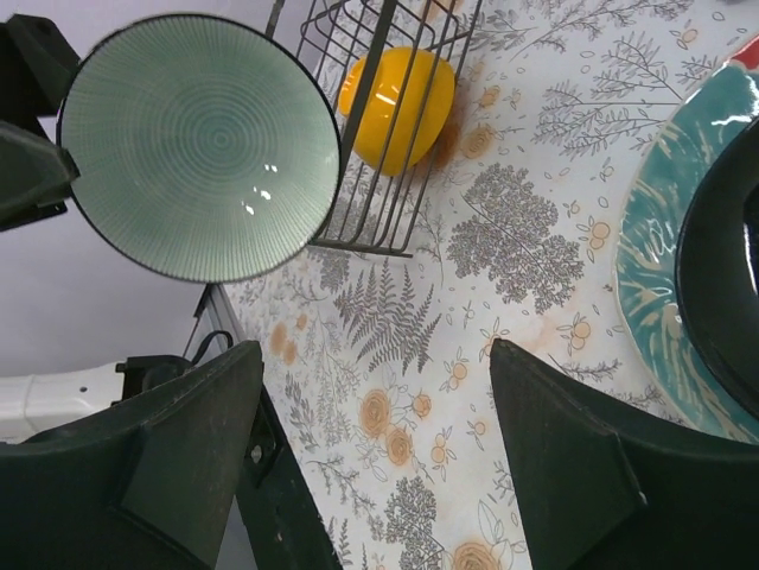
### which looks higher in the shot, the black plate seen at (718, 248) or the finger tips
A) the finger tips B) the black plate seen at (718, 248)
B

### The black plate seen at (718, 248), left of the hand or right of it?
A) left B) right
B

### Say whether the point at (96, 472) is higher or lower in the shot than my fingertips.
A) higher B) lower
B

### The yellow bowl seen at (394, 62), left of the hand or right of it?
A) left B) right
B

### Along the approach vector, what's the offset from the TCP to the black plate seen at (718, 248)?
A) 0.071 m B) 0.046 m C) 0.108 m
B

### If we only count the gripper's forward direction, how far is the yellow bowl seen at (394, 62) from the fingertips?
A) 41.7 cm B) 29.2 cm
B

